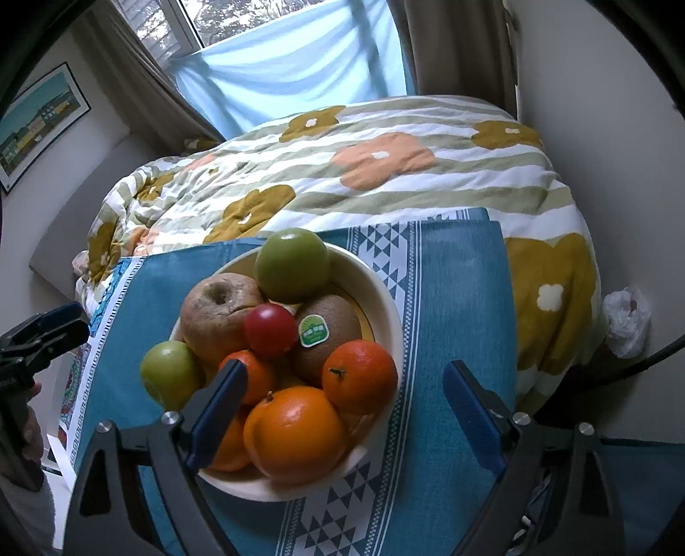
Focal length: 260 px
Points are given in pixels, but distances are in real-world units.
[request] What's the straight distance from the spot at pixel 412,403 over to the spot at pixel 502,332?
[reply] 7.7 centimetres
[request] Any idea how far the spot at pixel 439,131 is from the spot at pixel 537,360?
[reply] 67.6 centimetres
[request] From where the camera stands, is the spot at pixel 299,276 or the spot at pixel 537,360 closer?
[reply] the spot at pixel 299,276
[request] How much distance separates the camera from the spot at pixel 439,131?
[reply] 64.8 centimetres
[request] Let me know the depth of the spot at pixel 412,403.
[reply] 15.3 centimetres
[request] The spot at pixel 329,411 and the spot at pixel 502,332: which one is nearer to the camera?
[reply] the spot at pixel 329,411
